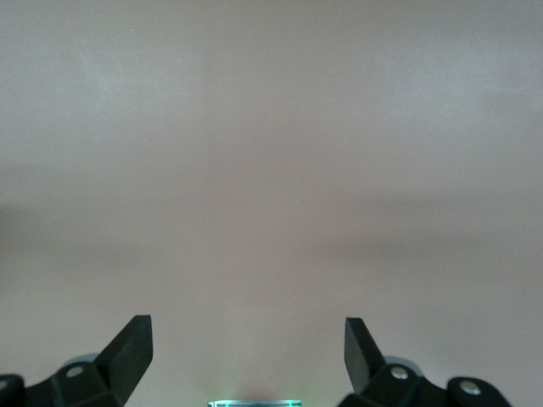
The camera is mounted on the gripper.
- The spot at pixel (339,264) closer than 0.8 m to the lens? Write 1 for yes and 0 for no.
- 1
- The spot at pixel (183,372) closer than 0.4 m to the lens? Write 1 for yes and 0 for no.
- 0
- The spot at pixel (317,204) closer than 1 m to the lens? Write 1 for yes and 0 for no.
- 1
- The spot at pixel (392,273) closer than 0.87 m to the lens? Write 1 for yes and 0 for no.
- 1
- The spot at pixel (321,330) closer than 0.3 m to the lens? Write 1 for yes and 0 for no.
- 0
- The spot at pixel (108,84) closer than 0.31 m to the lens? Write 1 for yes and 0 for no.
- 0
